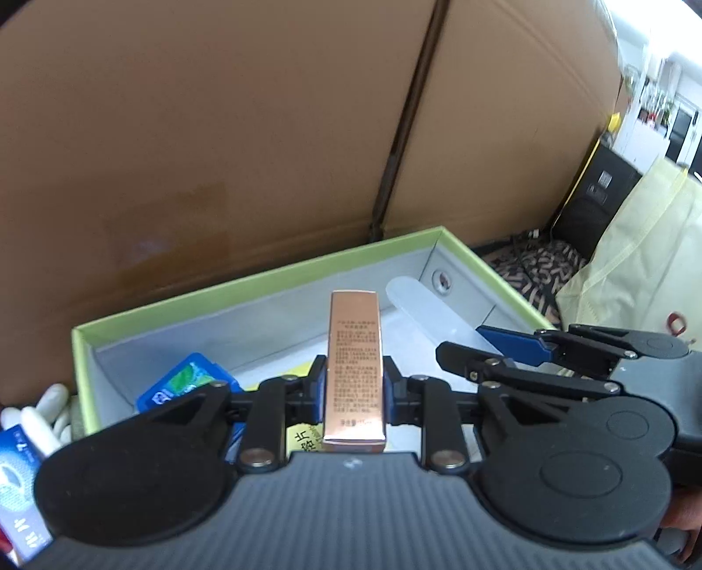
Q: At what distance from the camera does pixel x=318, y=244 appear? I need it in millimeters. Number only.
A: 223
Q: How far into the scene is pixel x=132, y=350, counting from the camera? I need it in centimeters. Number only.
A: 14.7
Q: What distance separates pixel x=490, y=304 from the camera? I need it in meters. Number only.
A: 0.240
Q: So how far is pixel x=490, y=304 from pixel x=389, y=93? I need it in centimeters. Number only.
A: 17.1
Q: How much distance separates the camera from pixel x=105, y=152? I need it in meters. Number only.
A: 0.097
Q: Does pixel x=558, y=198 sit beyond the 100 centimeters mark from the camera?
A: No.
